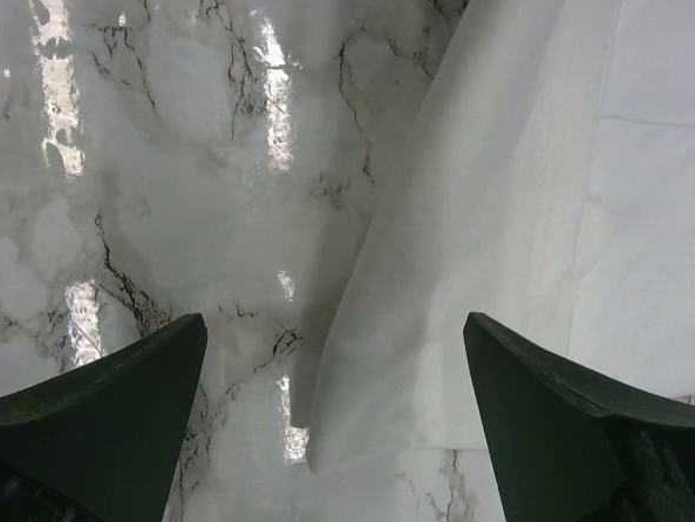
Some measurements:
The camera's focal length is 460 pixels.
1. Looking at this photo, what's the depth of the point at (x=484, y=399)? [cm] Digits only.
13.0
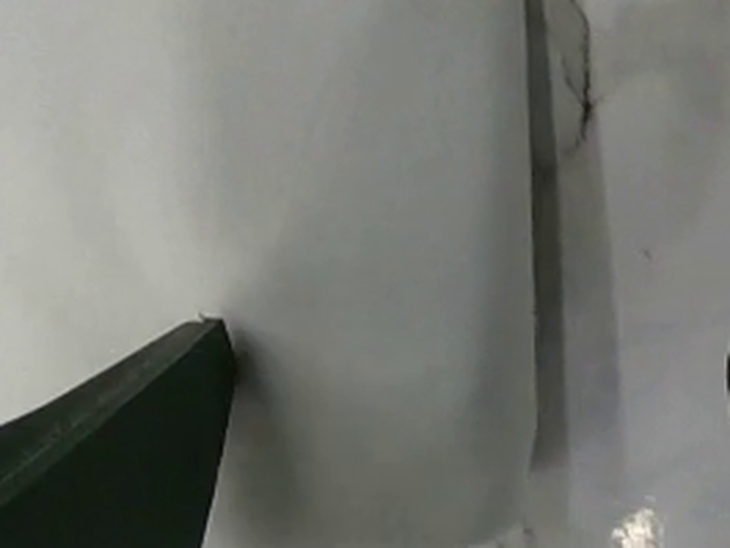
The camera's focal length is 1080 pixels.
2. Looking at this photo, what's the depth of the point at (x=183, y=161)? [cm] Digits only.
15.6
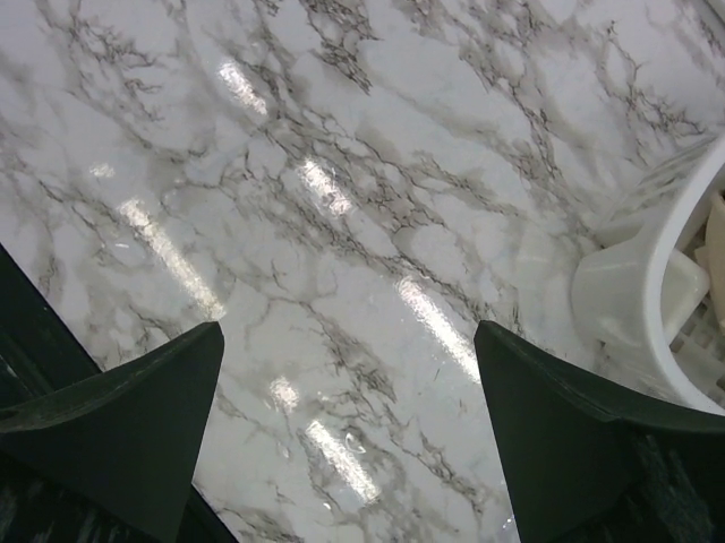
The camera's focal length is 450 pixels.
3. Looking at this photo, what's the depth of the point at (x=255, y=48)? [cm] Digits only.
43.9
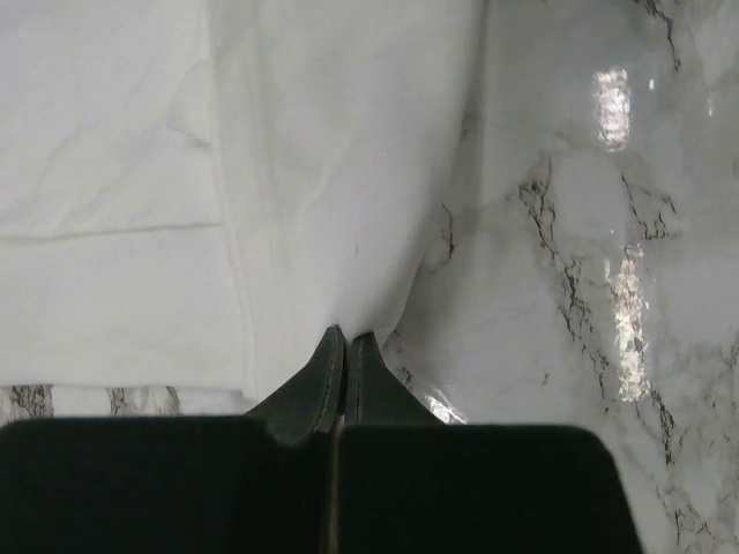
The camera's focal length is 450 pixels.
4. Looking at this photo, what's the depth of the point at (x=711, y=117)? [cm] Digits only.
16.4
